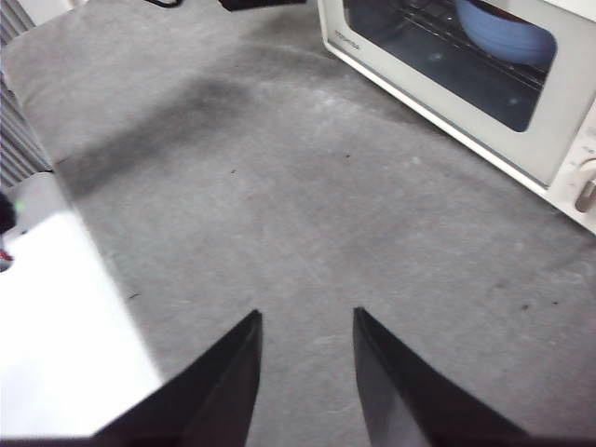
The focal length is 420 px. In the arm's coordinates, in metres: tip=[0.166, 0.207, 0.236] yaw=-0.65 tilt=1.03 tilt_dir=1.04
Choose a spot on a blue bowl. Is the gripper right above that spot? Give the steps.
Blue bowl: at (518, 42)
Spot straight below the gripper: below the picture
Gap right in the picture ~ 0.132 m
Gap up in the picture ~ 0.222 m
Picture right, in the arm's axes = (cos(yaw), sin(yaw)) = (cos(-0.65), sin(-0.65)) = (0.796, -0.605)
Picture up, in the arm's axes = (-sin(yaw), cos(yaw)) = (0.605, 0.796)
Move = gap right * picture right + gap up * picture up = 0.132 * (0.796, -0.605) + 0.222 * (0.605, 0.796) = (0.239, 0.097) m
Target = tip + move = (0.166, 0.207) + (0.239, 0.097) = (0.405, 0.304) m
Distance to move = sqrt(0.239**2 + 0.097**2) = 0.258 m
Lined up (within 0.02 m)? 0.258 >= 0.02, so no
